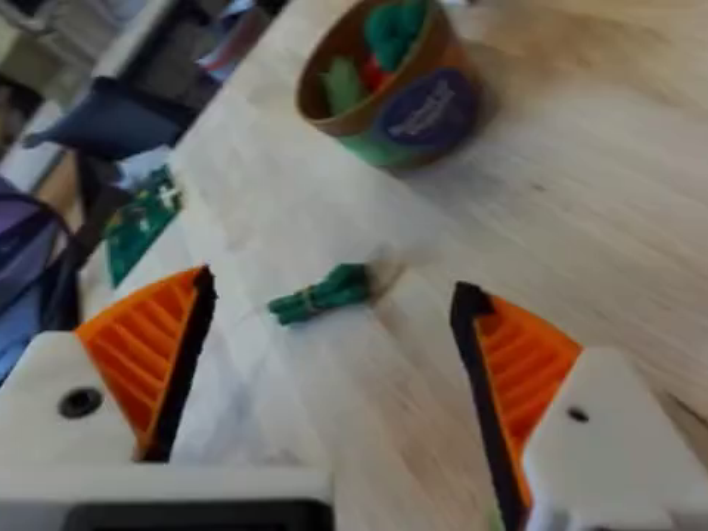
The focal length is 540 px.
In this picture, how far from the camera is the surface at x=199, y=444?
49.4 cm.
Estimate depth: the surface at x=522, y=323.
18.7 cm.
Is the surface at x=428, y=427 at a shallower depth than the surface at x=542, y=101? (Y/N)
Y.
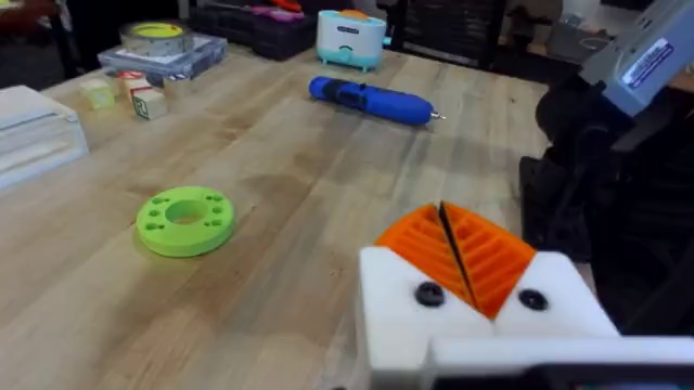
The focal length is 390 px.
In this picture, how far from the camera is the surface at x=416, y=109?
60.4 cm.
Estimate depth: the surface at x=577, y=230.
43.1 cm.
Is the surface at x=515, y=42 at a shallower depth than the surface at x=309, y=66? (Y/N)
N.
